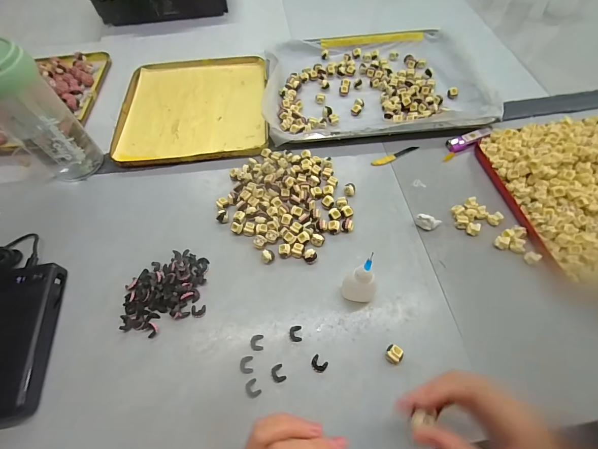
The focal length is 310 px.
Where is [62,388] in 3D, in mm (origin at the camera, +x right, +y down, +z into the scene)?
(-241, 167, 311)

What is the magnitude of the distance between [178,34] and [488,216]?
701 millimetres

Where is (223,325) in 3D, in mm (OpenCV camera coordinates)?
(-84, 112, 340)

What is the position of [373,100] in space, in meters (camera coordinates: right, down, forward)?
(0.127, -0.212, 0.523)

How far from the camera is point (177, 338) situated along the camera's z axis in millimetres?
334

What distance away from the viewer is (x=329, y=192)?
1.360 ft

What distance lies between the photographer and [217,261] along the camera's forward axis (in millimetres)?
379

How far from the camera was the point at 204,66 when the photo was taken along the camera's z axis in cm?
57.6

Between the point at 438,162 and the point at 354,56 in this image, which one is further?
the point at 354,56

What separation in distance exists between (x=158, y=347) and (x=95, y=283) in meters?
0.115

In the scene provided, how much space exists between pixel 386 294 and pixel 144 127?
455 mm

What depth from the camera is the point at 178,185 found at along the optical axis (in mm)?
443

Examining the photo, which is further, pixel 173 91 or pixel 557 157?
pixel 173 91

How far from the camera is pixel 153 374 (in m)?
0.318

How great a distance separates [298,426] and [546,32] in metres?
0.889

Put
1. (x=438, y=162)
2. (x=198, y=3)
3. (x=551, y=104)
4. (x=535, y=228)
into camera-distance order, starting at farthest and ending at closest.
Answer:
1. (x=198, y=3)
2. (x=551, y=104)
3. (x=438, y=162)
4. (x=535, y=228)

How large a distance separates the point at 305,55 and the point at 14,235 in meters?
0.541

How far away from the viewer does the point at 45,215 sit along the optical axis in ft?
1.393

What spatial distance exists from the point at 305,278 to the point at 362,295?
6.8cm

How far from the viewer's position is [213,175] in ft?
1.482

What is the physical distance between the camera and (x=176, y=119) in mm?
512

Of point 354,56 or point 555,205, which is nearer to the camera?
point 555,205

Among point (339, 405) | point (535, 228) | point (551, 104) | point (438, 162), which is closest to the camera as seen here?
point (339, 405)
